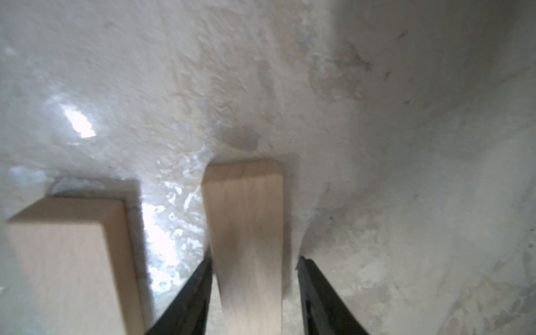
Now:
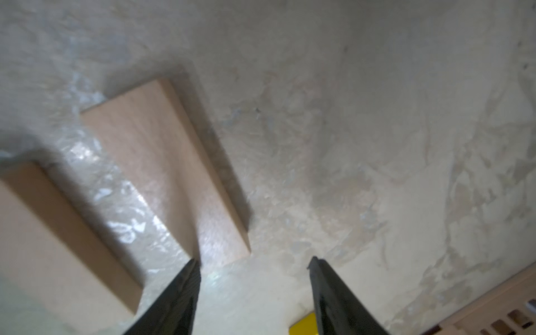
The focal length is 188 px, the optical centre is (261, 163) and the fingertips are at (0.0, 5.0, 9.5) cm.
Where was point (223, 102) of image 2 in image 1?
[307, 204]
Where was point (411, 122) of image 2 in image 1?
[438, 261]
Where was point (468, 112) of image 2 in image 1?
[480, 265]
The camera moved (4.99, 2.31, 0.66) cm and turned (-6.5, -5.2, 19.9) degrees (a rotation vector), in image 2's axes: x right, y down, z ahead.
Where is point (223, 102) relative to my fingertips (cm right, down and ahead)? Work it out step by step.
In image 1: (307, 204)
Lens distortion: small
Without the rotation = (307, 204) rotated by (6.5, 5.2, -19.9) degrees = (332, 162)
Disparity in x = 332 - 223 = 109 px
Pixels from centre = 332 - 261 = 71 px
Depth = (focal length · move right - pixels from centre · move ahead) / disparity = (188 · 4.99 - 71 · 0.66) / 109 = (938.12 - 46.86) / 109 = 891.26 / 109 = 8.2 cm
Right of the camera ≈ -1.7 cm
Down from the camera ≈ -2.5 cm
Offset = (right, down, depth) - fingertips = (-1.7, -2.5, 8.2) - (0.0, 5.0, 9.5) = (-1.7, -7.5, -1.3) cm
Between the fingers? no
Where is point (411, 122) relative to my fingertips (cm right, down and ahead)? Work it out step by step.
In image 1: (438, 261)
Lens distortion: small
Without the rotation = (438, 261) rotated by (6.5, 5.2, -19.9) degrees = (488, 172)
Disparity in x = 488 - 411 = 77 px
Pixels from centre = 488 - 261 = 227 px
Depth = (focal length · move right - pixels from centre · move ahead) / disparity = (188 · 4.99 - 227 · 0.66) / 77 = (938.12 - 149.82) / 77 = 788.3 / 77 = 10.2 cm
Right of the camera = (x - centre x) · depth / focal length = (411 - 261) · 10.2 / 188 = 8.1 cm
Down from the camera = (y - centre y) · depth / focal length = (122 - 163) · 10.2 / 188 = -2.2 cm
Offset = (right, down, depth) - fingertips = (8.1, -2.2, 10.2) - (0.0, 5.0, 9.5) = (8.1, -7.2, 0.7) cm
Between the fingers? no
